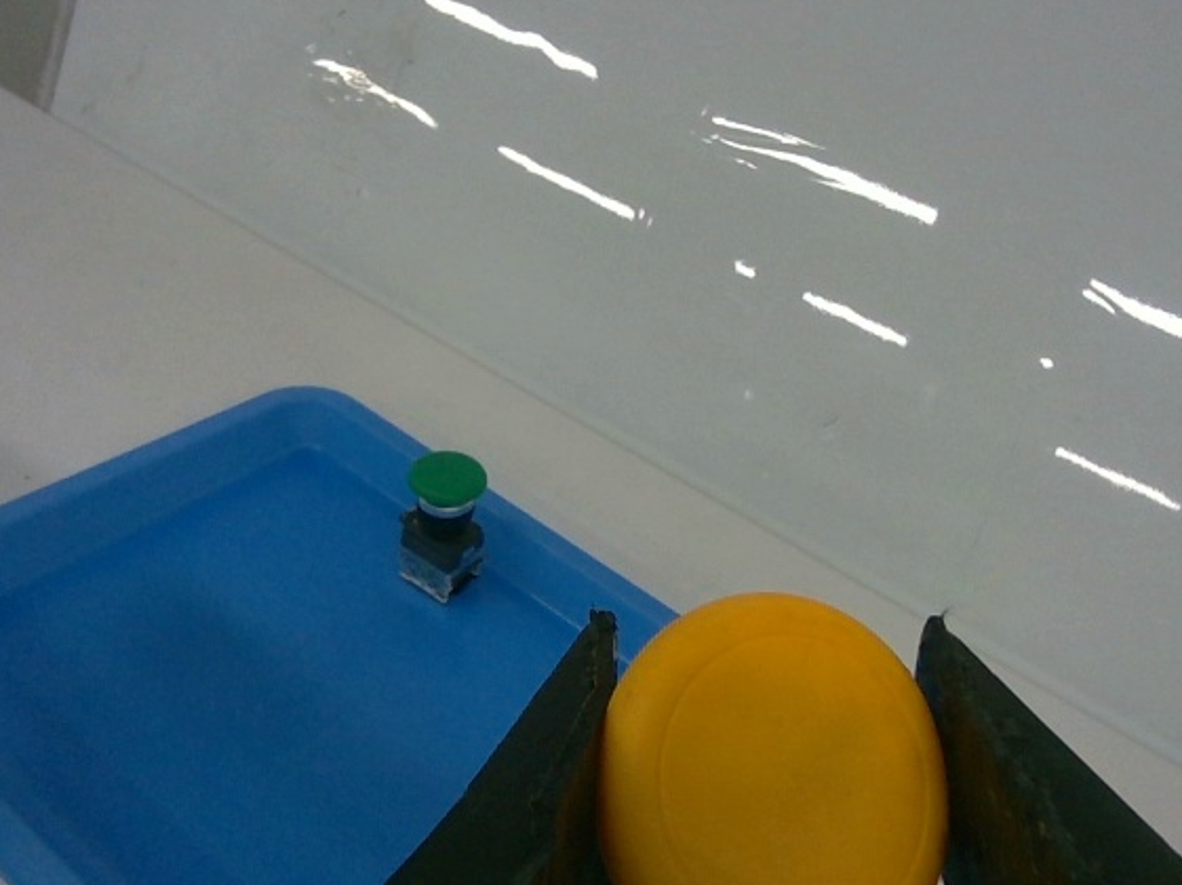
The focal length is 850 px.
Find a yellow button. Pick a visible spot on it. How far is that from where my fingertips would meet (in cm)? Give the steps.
Where the fingertips would meet: pixel (757, 658), depth ≈ 10.1 cm
Yellow button: pixel (774, 776), depth ≈ 8.0 cm
Forward = object depth - fingertip depth = 8.0 - 10.1 = -2.1 cm
Right of the fingertips ≈ 0.0 cm
Down from the fingertips ≈ 0.7 cm
Total distance = √(forward² + right² + down²) = √((-2.1)² + 0.0² + 0.7²) = 2.2 cm
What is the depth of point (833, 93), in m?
0.53
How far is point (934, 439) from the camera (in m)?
0.54
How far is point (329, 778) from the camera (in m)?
0.36
